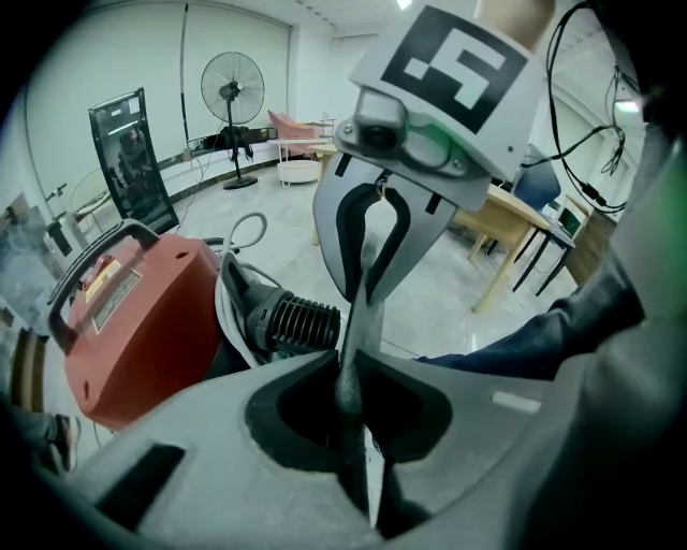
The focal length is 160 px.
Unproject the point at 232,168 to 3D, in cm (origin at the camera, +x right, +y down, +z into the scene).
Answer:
(-156.4, -144.1, 178.2)

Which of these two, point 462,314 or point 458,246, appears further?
point 458,246

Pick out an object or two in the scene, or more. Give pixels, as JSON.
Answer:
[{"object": "dust bag", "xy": [364, 306]}, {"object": "black ribbed inlet", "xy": [292, 322]}]

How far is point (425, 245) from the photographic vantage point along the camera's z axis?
0.110 m

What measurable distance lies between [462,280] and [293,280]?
87.7cm

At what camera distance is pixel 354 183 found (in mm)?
108

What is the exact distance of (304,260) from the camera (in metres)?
0.776

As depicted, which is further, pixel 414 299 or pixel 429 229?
pixel 414 299

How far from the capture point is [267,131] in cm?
217.4

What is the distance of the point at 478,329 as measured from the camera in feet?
1.872

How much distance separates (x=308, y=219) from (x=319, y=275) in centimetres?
51.4

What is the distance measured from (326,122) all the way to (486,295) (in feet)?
12.499

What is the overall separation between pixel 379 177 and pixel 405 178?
18 millimetres

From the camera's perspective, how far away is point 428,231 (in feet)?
0.348

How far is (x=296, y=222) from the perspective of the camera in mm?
1020

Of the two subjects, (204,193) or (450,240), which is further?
(204,193)

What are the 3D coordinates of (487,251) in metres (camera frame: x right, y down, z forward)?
(1.134, -0.146, 1.022)

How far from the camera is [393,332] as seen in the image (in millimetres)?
564
